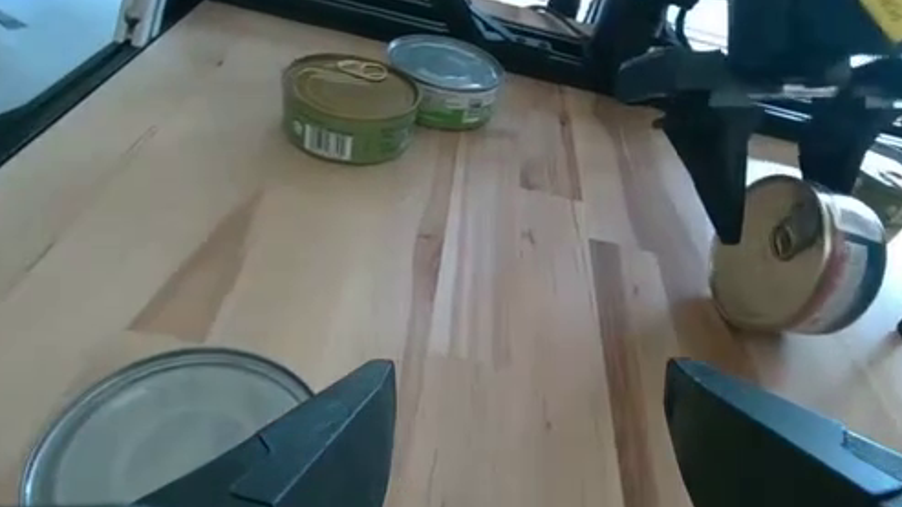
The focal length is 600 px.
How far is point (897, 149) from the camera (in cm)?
56.4
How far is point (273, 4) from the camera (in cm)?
50.1
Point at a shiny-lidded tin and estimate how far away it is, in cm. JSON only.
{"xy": [794, 280], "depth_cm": 29.7}
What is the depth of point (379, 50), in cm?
50.3
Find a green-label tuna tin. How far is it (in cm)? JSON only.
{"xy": [352, 97], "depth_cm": 36.6}
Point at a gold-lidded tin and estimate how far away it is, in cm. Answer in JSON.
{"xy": [897, 185], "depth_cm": 46.3}
